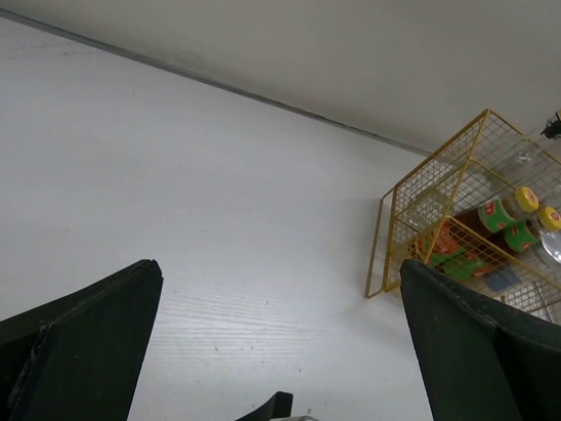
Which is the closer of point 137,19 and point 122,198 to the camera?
point 122,198

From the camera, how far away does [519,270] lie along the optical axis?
1.827ft

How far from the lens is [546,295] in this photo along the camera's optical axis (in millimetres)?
796

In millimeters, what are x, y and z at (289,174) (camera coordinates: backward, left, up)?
(-636, -14, 56)

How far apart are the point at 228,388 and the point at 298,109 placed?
502 mm

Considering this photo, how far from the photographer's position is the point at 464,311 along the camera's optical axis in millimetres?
93

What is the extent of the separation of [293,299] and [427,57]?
1.538ft

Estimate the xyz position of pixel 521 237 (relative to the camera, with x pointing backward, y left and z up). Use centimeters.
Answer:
(-51.7, -32.1, -3.5)

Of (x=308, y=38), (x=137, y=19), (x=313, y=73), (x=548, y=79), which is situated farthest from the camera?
(x=548, y=79)

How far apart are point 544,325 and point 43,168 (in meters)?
0.50

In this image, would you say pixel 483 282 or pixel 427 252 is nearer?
pixel 427 252

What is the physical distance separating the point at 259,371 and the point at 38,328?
404 millimetres

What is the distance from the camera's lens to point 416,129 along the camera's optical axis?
82.8 centimetres

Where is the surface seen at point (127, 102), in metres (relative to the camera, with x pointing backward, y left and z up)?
(-0.563, 0.210, 0.148)

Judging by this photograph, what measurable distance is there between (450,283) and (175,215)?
1.426ft

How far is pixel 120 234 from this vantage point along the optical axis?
1.519 feet

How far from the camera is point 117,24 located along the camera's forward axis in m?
0.58

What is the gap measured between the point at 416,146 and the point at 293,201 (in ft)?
1.29

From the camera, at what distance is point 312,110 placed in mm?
757

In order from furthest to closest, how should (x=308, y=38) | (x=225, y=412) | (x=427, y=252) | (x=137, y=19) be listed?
(x=308, y=38)
(x=137, y=19)
(x=427, y=252)
(x=225, y=412)

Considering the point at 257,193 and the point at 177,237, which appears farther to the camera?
the point at 257,193

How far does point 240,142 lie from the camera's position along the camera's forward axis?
62.1 cm

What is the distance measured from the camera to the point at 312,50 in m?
0.65
